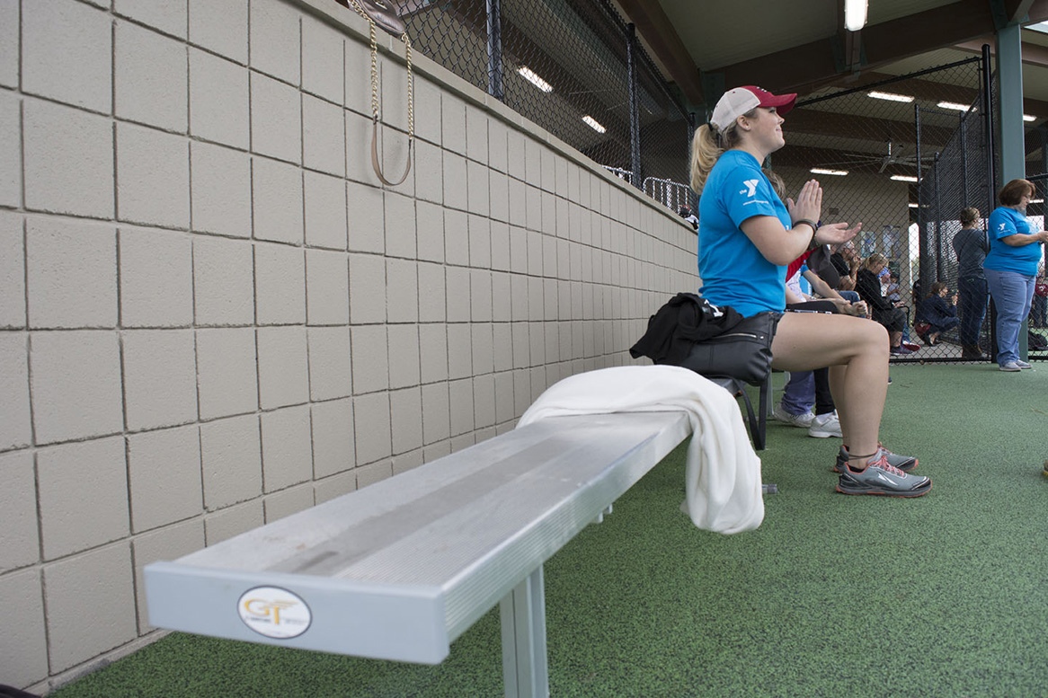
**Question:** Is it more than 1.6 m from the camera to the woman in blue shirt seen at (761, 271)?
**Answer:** yes

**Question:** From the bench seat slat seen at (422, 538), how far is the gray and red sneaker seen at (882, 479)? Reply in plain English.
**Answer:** The direct distance between the bench seat slat seen at (422, 538) and the gray and red sneaker seen at (882, 479) works out to 1.70 m.

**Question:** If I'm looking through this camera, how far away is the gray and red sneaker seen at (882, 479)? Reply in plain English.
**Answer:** The scene depth at the gray and red sneaker seen at (882, 479) is 2.14 m.

